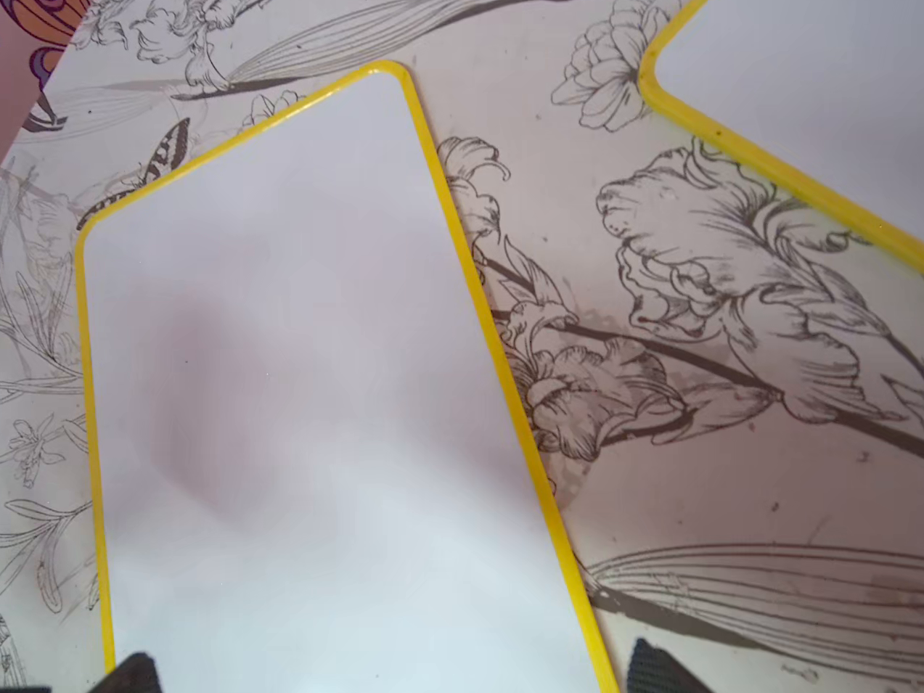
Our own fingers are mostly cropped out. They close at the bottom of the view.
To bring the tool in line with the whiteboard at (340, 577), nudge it left.
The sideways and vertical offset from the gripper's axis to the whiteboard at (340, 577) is 0.02 meters left and 0.06 meters down.
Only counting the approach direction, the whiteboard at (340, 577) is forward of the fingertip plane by 0.09 meters.
